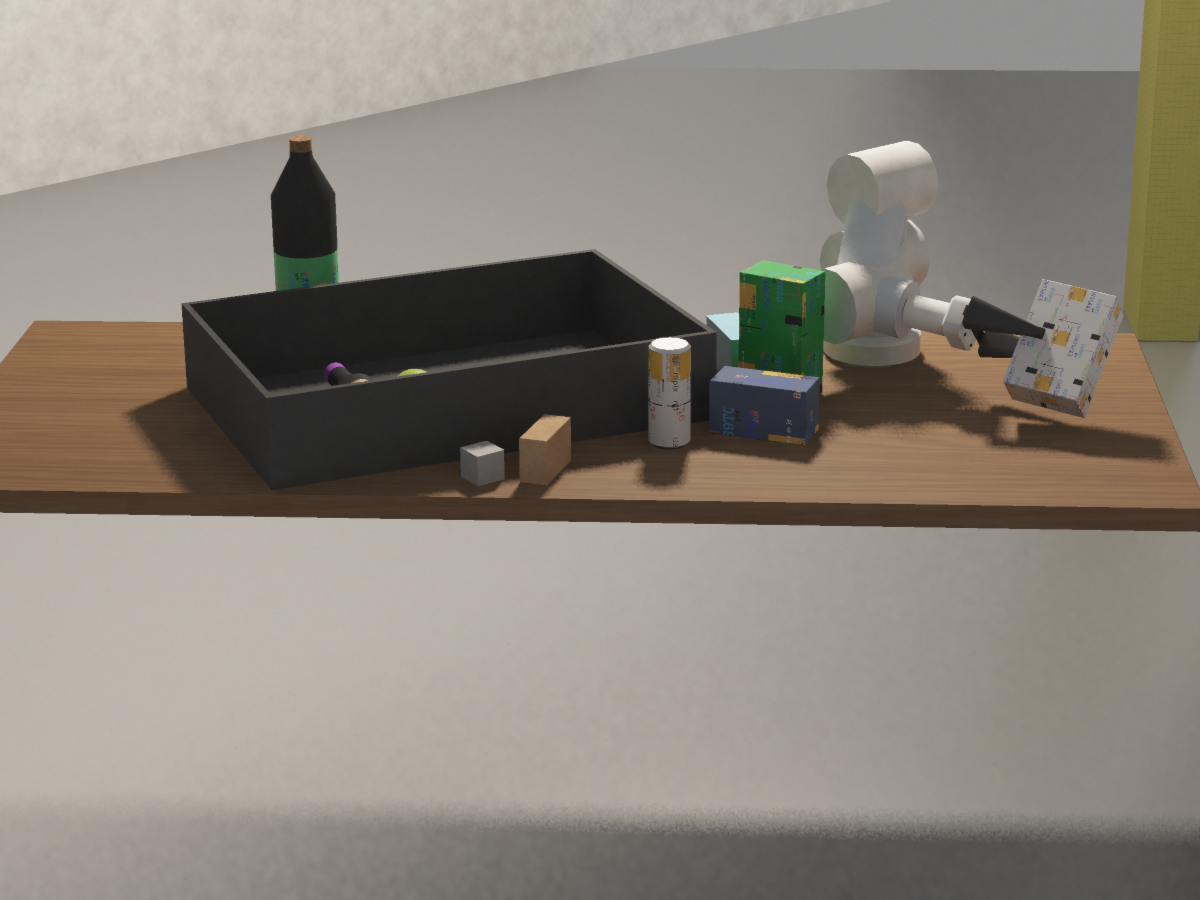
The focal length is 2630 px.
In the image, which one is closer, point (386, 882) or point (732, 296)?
point (386, 882)

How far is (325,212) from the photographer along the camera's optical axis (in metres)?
3.566

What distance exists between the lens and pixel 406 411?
3246 mm

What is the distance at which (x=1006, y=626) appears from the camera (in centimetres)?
427.3

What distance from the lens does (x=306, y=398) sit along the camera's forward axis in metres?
3.186

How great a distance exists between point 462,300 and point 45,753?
935 mm

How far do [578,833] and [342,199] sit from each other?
128.61 inches

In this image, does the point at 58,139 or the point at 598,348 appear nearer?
the point at 598,348

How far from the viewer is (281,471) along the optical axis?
126.22 inches

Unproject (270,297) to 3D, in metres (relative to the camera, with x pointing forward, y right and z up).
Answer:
(3.547, -0.444, 0.206)

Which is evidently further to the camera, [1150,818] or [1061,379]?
[1150,818]

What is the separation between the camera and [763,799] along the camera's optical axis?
374.2 centimetres

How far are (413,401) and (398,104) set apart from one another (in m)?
4.382

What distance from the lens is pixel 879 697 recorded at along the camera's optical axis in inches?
158.99

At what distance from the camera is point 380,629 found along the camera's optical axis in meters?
4.276

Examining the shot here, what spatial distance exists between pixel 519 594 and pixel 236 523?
1.971 ft

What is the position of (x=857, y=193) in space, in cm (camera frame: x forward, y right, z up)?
(353.4, 34.6, 34.5)
